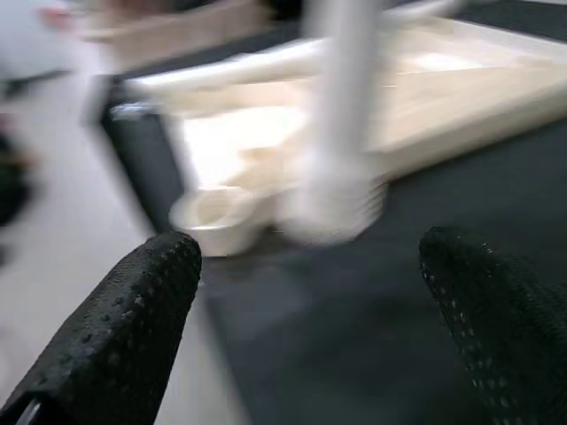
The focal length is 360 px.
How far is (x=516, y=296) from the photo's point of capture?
66mm

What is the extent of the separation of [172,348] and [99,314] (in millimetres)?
21

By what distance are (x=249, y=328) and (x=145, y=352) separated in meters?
0.202

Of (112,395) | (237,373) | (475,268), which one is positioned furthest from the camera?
(237,373)

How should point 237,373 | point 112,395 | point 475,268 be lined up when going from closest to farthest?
point 112,395, point 475,268, point 237,373

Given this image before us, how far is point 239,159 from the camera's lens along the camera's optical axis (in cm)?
35.6

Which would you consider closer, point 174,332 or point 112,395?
point 112,395

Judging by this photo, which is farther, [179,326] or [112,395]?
[179,326]

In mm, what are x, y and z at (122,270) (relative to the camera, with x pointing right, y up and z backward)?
(-33, -12, -73)

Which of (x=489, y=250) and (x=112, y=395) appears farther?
(x=489, y=250)

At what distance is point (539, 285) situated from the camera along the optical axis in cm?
6.7

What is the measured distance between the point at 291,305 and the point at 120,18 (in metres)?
1.082

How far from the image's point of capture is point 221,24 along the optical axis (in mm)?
977

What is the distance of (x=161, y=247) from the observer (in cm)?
8.3

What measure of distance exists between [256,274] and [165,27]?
0.902 m

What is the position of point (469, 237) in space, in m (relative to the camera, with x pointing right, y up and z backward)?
(0.044, -0.006, -0.086)

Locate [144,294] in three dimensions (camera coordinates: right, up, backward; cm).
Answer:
(-2.6, -1.5, -6.7)

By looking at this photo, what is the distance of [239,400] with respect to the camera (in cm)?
22.3

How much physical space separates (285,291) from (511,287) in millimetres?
216

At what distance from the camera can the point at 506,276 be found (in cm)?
7.0

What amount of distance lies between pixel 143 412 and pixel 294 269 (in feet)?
0.740

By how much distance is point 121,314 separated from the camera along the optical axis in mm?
61

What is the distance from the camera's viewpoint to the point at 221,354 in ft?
0.826
